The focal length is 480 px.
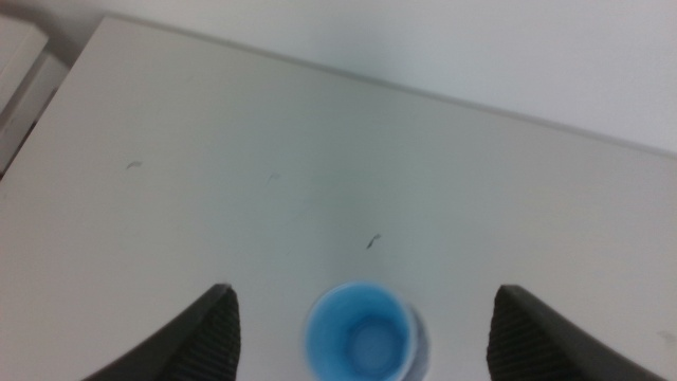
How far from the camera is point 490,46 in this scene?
35.1 centimetres

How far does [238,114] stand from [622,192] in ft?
1.087

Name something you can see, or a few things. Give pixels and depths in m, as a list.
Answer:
- empty cup (361,341): 0.355 m

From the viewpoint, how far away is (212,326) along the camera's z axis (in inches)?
3.85

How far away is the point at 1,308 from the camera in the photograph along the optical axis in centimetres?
45.1

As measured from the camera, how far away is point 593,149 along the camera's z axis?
1.209 feet

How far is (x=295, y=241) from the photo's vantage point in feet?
1.318

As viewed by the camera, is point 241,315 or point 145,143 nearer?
point 241,315

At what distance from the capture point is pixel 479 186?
0.379 meters

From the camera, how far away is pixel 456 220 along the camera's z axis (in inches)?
14.74

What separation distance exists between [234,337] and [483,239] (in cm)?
28.4

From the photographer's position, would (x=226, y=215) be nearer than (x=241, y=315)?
No

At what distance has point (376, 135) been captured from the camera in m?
0.418

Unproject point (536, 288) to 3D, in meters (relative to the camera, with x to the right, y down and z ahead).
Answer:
(0.141, 0.071, 0.343)

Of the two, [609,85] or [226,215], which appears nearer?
[609,85]

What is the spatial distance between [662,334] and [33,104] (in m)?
0.674

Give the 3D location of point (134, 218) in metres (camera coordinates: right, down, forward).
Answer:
(-0.190, 0.027, 0.448)

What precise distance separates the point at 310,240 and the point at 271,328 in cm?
7.6
